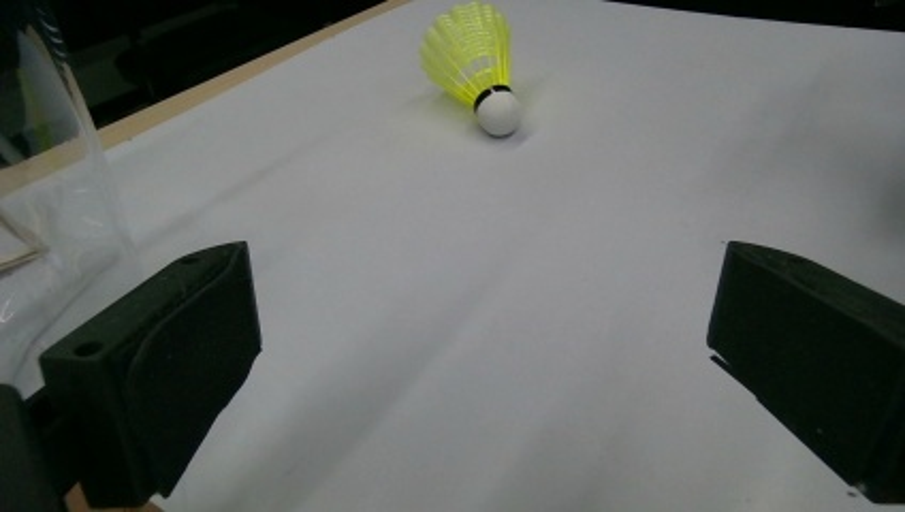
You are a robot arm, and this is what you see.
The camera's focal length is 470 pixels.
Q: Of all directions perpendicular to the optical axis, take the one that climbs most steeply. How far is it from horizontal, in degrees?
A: 45 degrees
